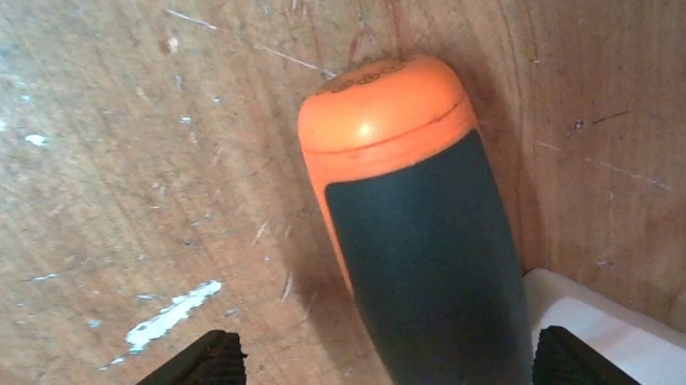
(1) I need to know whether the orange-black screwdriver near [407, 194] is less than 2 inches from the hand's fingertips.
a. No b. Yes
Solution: b.
